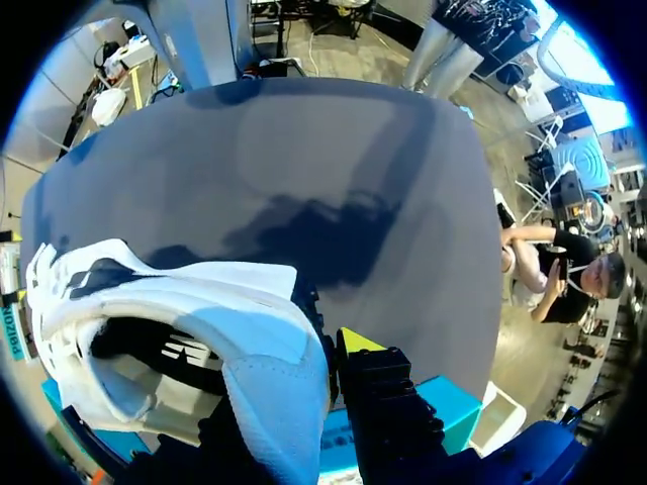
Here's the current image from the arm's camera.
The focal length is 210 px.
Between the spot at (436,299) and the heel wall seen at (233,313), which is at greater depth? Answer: spot at (436,299)
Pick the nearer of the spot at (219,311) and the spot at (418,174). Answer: spot at (219,311)
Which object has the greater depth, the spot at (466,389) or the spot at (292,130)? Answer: spot at (466,389)
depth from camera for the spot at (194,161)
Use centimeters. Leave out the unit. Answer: 28.6
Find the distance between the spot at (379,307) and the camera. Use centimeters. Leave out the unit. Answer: 33.3
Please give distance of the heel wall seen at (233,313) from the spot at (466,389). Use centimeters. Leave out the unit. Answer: 63.2
